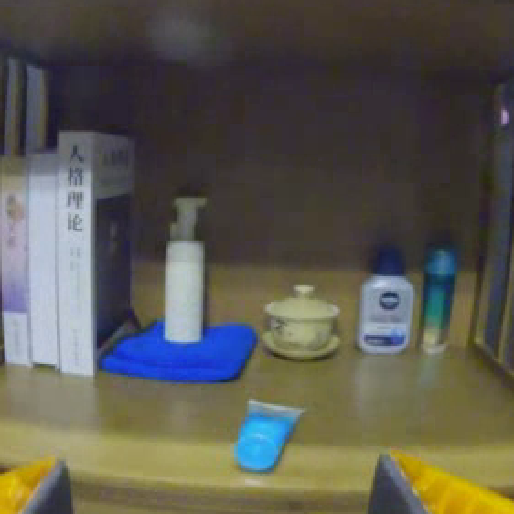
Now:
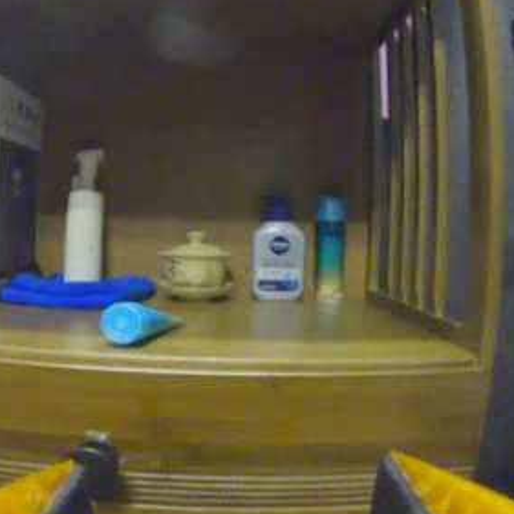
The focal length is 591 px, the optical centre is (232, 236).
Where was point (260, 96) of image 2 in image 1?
[374, 133]
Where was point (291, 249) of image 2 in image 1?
[400, 304]
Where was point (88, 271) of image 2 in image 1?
[190, 329]
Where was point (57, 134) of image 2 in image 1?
[150, 173]
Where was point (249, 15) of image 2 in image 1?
[372, 55]
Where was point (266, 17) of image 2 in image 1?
[390, 57]
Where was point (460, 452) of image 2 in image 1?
out of view
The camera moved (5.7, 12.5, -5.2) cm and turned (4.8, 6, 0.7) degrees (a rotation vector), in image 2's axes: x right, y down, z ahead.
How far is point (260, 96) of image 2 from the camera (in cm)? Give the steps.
Match in image 1: (374, 133)
Lens distortion: too large to triangulate
Depth by eye ≈ 74.7 cm
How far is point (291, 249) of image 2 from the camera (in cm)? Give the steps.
Match in image 1: (400, 304)
Lens distortion: too large to triangulate
Depth by eye ≈ 72.1 cm
